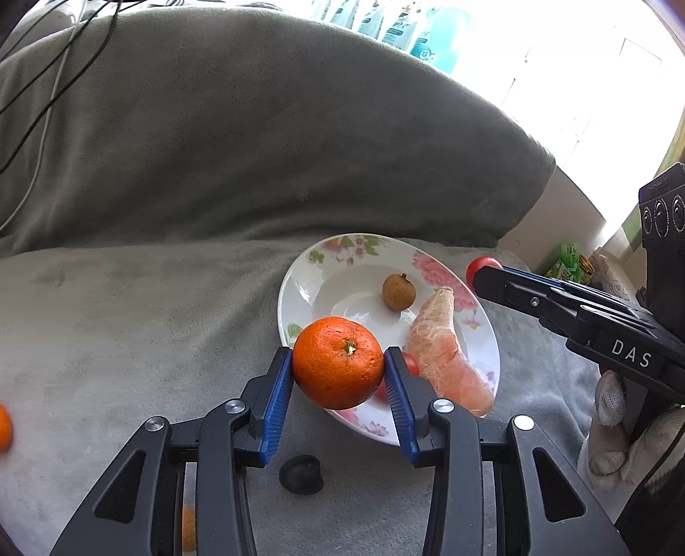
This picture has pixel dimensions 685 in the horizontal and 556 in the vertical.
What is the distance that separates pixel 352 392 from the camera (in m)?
0.100

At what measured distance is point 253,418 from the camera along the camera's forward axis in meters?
0.071

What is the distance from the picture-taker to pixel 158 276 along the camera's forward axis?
174mm

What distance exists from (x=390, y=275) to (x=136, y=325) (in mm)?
198

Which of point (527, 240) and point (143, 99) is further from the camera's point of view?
point (527, 240)

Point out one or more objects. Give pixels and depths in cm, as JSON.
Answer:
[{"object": "floral plate", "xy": [327, 272], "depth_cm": 20.9}, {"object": "orange", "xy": [338, 363], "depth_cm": 9.9}, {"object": "brown longan", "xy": [398, 291], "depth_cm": 21.6}]

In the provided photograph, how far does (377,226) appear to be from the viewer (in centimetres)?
30.8

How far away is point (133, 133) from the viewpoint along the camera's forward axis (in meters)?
0.142

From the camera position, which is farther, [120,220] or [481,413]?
[120,220]

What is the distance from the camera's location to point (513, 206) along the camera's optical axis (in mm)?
356

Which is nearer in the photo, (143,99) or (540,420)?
(143,99)

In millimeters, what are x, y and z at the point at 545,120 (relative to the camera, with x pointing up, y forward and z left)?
(957, 1110, -1225)

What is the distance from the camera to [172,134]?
0.160 m

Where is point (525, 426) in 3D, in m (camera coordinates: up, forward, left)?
(-0.044, 0.060, -0.055)

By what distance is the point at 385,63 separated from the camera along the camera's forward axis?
174 millimetres

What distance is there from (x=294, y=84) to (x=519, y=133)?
280 millimetres

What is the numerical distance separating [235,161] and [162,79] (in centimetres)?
9.7

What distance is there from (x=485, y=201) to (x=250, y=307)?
1.082 ft
